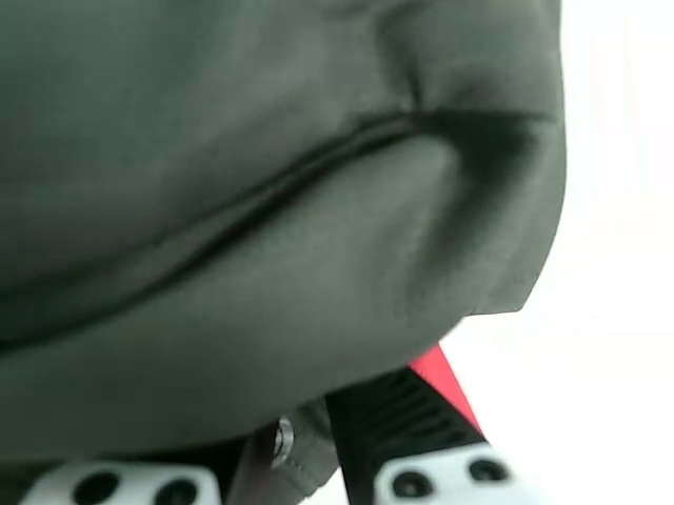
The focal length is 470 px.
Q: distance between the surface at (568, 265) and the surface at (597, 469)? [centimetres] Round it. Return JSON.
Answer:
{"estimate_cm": 8}
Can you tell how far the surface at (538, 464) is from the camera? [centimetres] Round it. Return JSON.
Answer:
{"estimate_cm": 16}
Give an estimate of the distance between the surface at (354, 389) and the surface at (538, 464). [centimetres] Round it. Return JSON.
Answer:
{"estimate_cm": 10}
